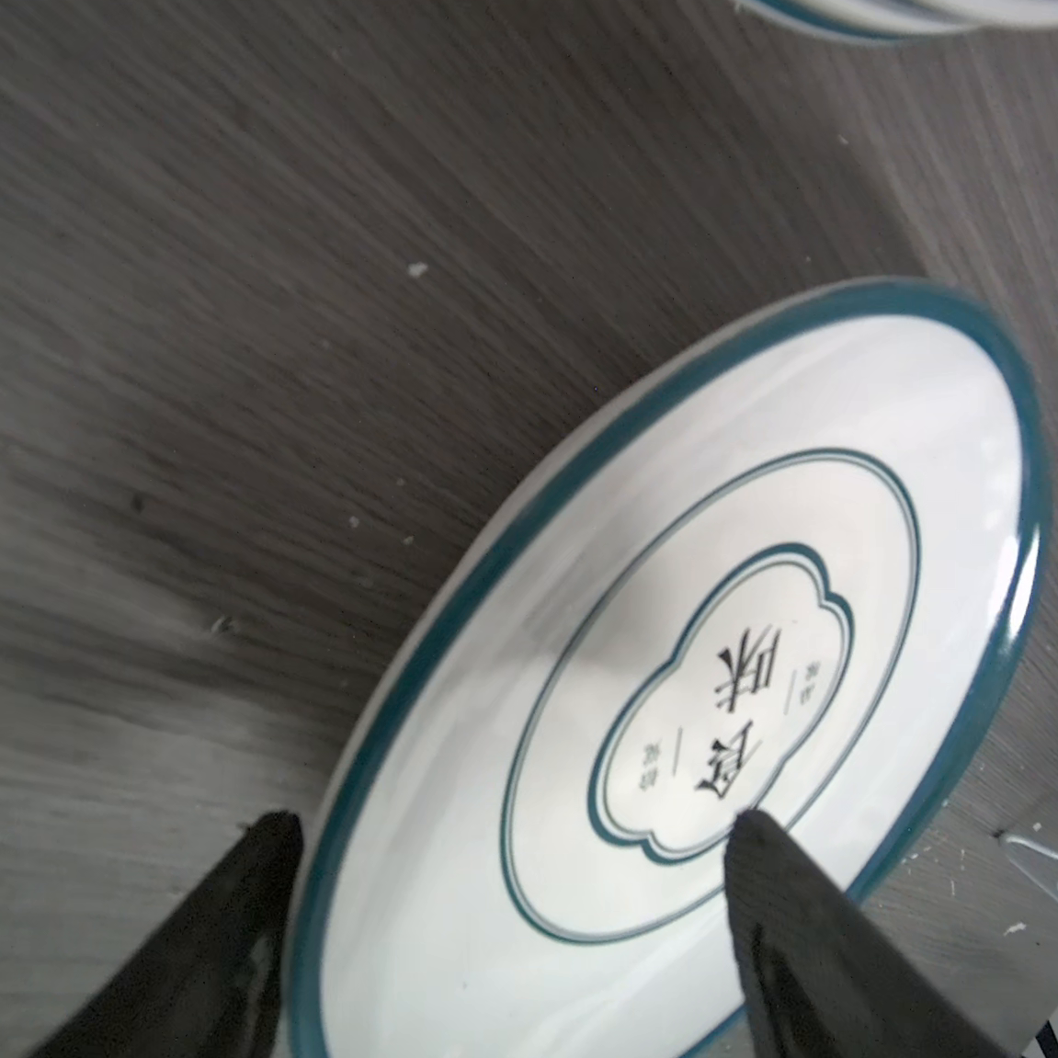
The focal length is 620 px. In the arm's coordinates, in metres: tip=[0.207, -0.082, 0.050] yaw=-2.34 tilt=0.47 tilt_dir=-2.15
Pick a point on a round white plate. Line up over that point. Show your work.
Round white plate: pixel (727, 620)
Going straight down, the gripper lands at: (475, 800)
Error right in the picture ~ 0.058 m
Error up in the picture ~ 0.014 m
Picture right, in the arm's axes = (cos(yaw), sin(yaw)) = (cos(-2.34), sin(-2.34)) = (-0.696, -0.718)
Picture up, in the arm's axes = (-sin(yaw), cos(yaw)) = (0.718, -0.696)
Move = error right * picture right + error up * picture up = 0.058 * (-0.696, -0.718) + 0.014 * (0.718, -0.696) = (-0.030, -0.051) m
Target = tip + move = (0.207, -0.082) + (-0.030, -0.051) = (0.177, -0.133) m
Distance to move = sqrt((-0.030)**2 + (-0.051)**2) = 0.059 m
Already lined up (within 0.02 m)? 0.059 >= 0.02, so no
